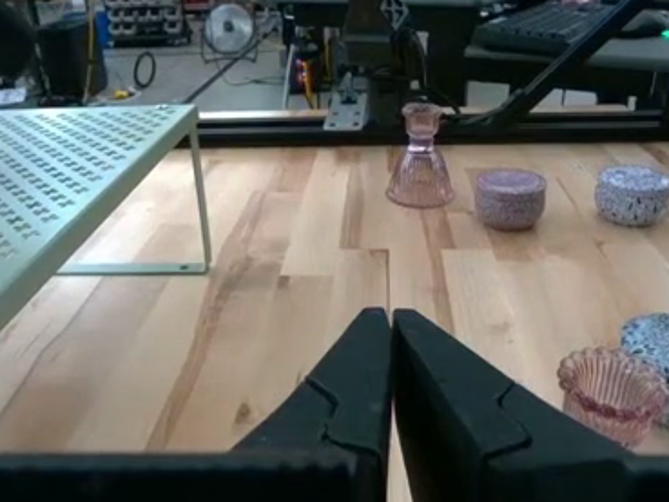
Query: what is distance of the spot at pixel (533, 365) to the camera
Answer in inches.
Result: It's about 14.0 in away.
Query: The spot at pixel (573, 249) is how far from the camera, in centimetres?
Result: I'd estimate 47.3 cm.
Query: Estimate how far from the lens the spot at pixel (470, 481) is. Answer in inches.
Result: The spot at pixel (470, 481) sits about 2.5 in away.
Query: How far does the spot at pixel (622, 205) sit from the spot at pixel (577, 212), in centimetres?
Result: Around 4.1 cm, point to point.
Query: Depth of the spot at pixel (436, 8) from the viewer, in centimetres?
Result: Maybe 92.8 cm.
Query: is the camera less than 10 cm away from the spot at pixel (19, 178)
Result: No
